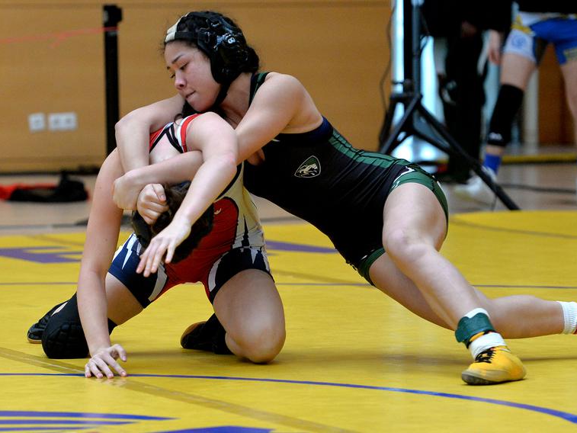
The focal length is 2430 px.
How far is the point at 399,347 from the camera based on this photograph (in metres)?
6.05

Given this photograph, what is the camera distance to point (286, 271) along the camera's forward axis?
875cm

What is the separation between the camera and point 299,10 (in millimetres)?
19281

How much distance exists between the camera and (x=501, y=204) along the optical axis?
13.4 meters

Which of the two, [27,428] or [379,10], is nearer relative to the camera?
[27,428]

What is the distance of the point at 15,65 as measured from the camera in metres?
18.1

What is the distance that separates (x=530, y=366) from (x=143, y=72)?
43.9ft

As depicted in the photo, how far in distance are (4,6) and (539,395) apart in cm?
1349

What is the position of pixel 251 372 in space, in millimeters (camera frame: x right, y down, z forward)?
(-83, 353, 5513)

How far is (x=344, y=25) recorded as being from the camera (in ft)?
63.9

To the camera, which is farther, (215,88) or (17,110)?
(17,110)

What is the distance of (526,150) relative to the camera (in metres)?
22.9

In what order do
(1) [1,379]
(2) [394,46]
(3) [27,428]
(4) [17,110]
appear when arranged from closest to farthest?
1. (3) [27,428]
2. (1) [1,379]
3. (4) [17,110]
4. (2) [394,46]

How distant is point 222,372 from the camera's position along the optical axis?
5525 millimetres

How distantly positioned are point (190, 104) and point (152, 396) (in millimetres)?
1045

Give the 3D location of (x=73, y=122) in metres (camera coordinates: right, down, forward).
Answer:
(-1.62, -0.71, 18.40)

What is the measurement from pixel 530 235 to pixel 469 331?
5632mm

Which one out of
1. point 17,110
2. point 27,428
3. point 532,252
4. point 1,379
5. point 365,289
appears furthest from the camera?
point 17,110

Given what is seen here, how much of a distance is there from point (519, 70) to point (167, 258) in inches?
325

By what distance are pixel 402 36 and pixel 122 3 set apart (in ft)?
20.1

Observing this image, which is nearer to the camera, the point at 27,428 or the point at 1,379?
the point at 27,428

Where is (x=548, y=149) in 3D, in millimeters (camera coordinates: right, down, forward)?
(2506, -650, 23449)

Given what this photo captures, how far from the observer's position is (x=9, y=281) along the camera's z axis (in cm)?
823
